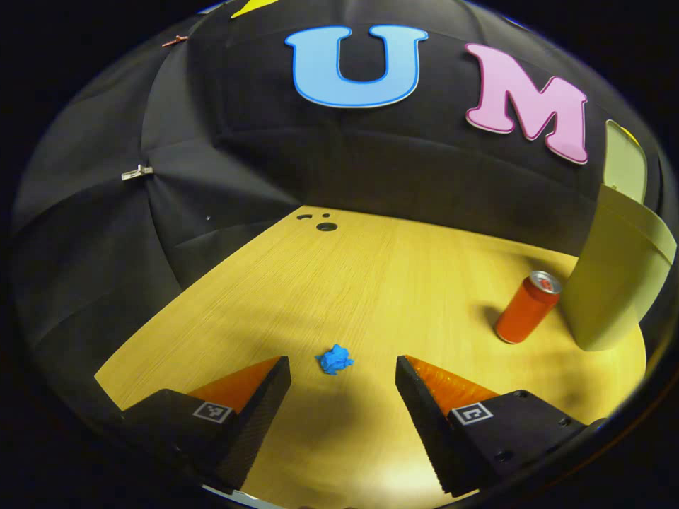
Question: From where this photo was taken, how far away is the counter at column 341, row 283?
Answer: 37.6 cm

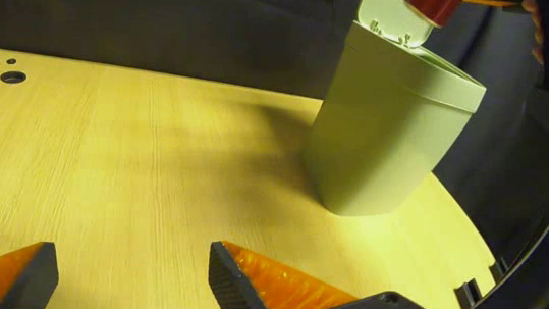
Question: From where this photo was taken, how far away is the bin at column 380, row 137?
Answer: 43.3 cm

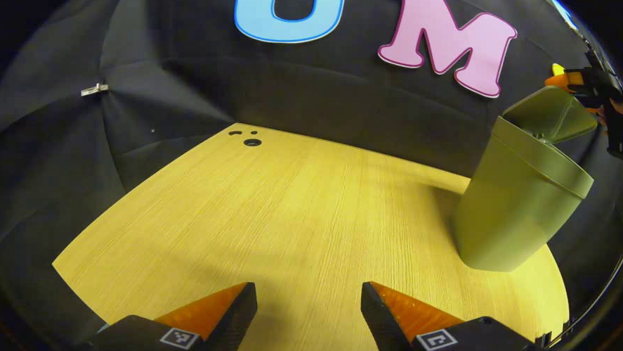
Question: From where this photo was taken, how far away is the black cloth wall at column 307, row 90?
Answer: 58.8 cm

